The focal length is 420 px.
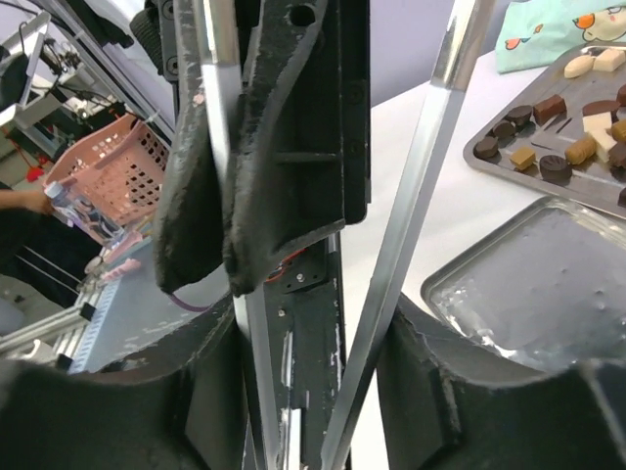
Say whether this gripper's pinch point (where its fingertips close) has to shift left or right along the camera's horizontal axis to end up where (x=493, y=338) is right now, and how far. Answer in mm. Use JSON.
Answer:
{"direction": "right", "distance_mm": 167}

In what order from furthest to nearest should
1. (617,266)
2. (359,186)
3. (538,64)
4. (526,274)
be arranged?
1. (538,64)
2. (526,274)
3. (617,266)
4. (359,186)

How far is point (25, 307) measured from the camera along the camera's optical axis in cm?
303.3

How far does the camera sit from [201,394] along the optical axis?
63 mm

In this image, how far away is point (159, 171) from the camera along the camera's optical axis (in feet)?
2.92

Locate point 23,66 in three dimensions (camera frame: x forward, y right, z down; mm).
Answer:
(630, -430, -251)

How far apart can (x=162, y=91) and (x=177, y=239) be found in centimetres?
79.8

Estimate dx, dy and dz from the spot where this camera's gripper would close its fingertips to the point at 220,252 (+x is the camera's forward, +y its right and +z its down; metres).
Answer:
(-0.062, -0.019, -0.014)

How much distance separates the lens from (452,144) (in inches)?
23.58

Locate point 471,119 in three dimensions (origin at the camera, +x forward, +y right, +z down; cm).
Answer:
(61.4, 23.3, -16.8)

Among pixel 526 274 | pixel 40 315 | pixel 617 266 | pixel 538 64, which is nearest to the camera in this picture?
pixel 617 266

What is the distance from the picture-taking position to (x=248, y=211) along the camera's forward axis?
0.08 meters

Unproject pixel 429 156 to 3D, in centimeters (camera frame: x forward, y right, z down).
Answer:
(8.8, 2.4, -1.6)

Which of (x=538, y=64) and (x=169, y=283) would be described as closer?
(x=169, y=283)

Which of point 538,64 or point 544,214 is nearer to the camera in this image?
point 544,214

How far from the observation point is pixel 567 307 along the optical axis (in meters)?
0.37

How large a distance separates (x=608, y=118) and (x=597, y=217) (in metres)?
0.13

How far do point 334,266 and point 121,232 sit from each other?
0.58m

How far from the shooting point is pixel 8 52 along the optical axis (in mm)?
695

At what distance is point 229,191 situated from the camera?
0.266 ft

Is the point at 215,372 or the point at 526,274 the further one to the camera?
the point at 526,274

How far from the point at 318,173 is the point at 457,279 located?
365 millimetres

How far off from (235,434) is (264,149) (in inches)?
2.26

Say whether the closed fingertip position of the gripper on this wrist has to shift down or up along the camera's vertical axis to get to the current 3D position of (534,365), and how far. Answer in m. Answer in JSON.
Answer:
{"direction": "down", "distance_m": 0.094}

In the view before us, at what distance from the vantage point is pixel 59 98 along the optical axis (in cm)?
78.0

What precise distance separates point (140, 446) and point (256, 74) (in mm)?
80

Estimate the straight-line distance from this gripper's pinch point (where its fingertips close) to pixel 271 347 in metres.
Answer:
0.39
